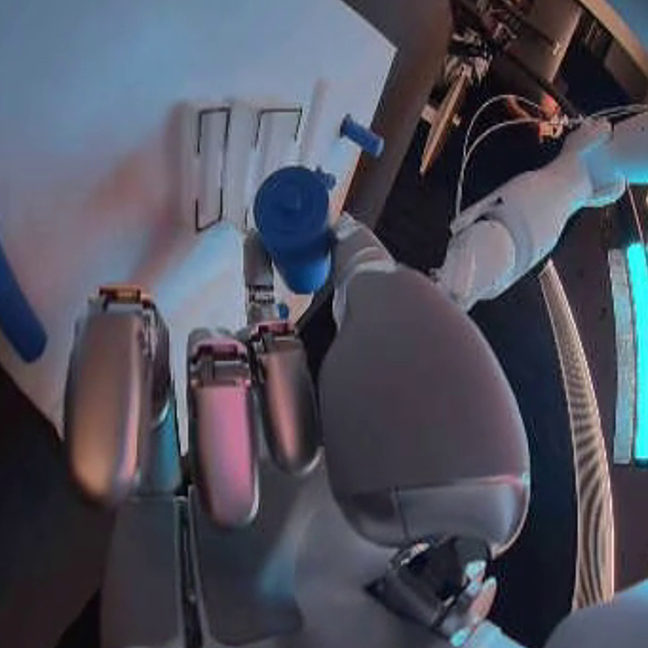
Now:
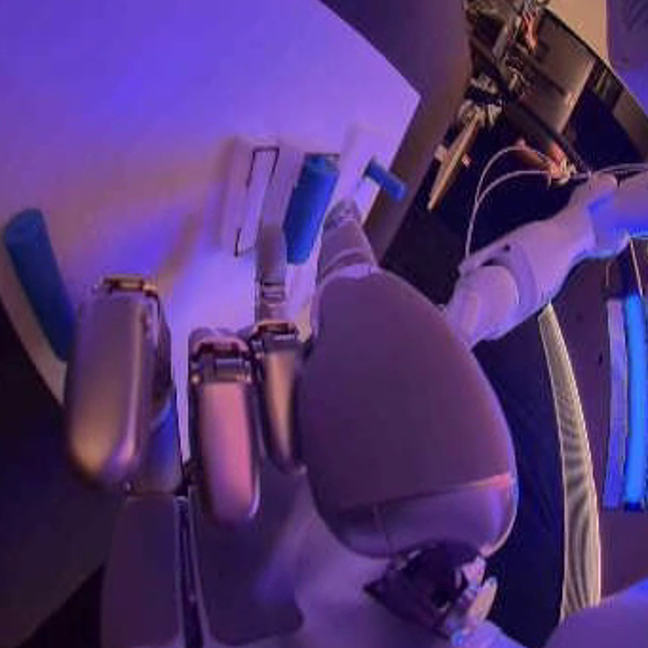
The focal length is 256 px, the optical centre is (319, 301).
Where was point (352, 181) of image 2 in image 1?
[326, 141]
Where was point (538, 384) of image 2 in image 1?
[540, 341]
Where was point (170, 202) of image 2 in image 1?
[118, 182]
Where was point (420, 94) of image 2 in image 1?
[396, 45]
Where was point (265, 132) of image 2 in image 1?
[216, 95]
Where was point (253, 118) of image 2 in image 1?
[200, 82]
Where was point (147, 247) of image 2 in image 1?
[100, 233]
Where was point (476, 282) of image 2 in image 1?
[468, 240]
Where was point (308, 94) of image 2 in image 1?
[262, 50]
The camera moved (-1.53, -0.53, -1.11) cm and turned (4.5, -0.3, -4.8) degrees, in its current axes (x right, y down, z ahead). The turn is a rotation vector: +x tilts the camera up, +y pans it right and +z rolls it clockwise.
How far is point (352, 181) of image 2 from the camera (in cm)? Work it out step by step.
Same point in image 1: (326, 141)
Lens distortion: too large to triangulate
Depth by eye ~ 24.4 cm
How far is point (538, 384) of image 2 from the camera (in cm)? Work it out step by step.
Same point in image 1: (540, 341)
Lens distortion: too large to triangulate
Depth by eye ~ 162.0 cm
